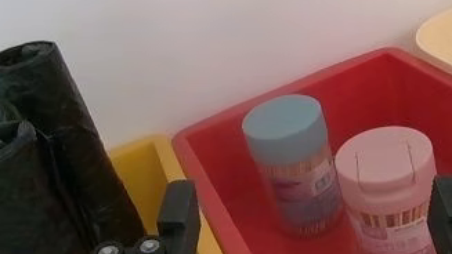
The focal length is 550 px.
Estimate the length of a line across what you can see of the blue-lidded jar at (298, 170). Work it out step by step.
Actual size: about 9.2 cm
Endpoints: (275, 98), (319, 232)
Size in the image = sqrt((319 - 275)^2 + (232 - 98)^2) = 141 px
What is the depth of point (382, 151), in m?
0.28
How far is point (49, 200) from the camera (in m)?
0.20
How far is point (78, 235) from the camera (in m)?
0.22
